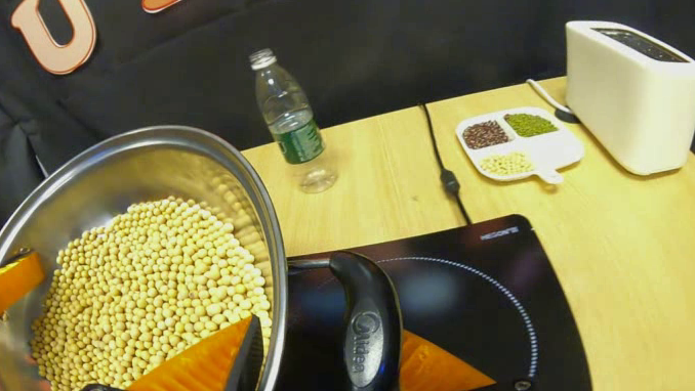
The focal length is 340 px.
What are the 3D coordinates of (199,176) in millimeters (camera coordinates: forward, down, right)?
(202, -13, -97)

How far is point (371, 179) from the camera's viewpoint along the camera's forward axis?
18.73 inches

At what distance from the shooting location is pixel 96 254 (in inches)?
7.90

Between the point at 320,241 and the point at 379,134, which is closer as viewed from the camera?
the point at 320,241

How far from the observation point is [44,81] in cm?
54.0

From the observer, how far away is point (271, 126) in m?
0.423

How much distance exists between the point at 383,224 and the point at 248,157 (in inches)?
15.81

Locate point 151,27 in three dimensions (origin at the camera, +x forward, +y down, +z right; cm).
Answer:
(50.6, -39.7, -39.7)

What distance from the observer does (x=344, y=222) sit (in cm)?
42.2

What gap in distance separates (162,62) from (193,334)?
0.667m

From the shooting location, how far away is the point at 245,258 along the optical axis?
18.9cm

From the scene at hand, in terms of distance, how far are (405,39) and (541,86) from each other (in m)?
0.287

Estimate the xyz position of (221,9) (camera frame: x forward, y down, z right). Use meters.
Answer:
(0.501, -0.404, -0.230)

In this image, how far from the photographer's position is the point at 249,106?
2.219 ft

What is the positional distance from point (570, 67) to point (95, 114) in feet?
3.375

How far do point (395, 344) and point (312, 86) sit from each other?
63.5 centimetres

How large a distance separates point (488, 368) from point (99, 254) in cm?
29.8

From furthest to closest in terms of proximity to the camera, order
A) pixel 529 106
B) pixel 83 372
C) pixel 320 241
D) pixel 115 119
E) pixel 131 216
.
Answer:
pixel 115 119 → pixel 529 106 → pixel 320 241 → pixel 131 216 → pixel 83 372

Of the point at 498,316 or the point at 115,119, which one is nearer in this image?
the point at 498,316

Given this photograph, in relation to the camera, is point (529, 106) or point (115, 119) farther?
point (115, 119)

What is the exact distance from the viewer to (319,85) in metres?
0.643

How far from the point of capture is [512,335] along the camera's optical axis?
0.186 meters

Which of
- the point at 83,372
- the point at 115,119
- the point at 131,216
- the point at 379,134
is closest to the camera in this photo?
the point at 83,372
